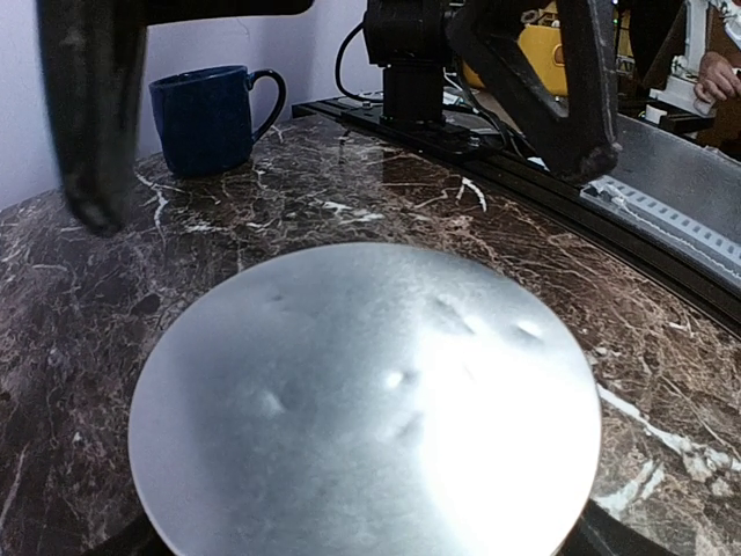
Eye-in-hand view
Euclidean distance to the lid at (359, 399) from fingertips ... 1.9 in
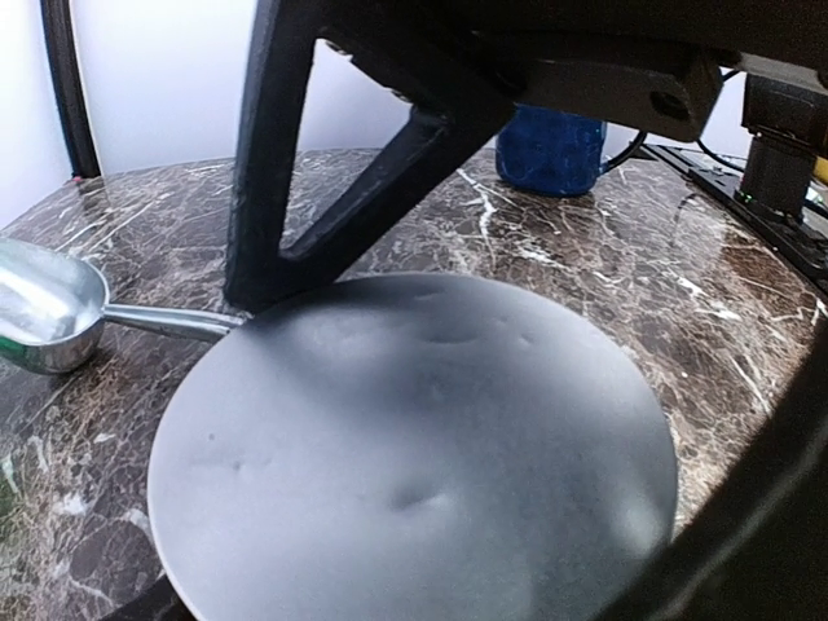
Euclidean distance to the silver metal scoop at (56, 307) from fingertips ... 7.4 in
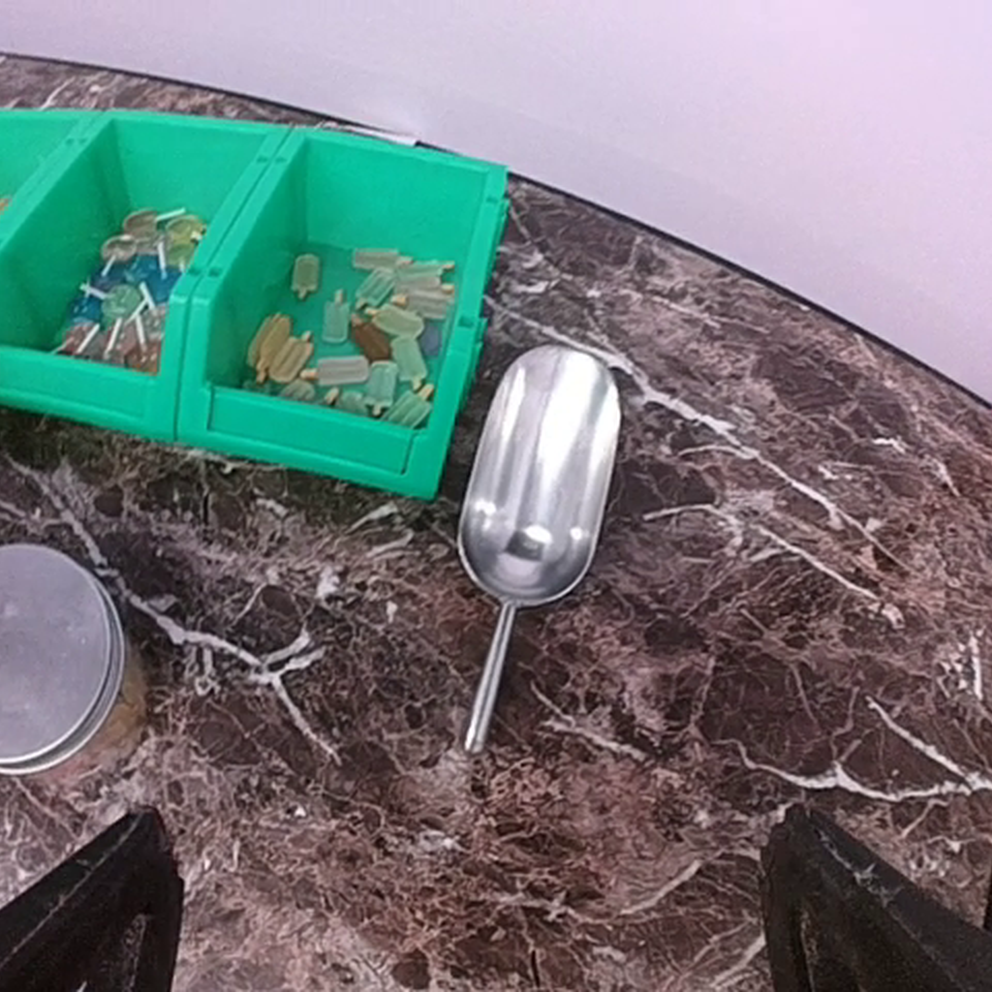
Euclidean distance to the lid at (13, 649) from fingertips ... 7.8 in
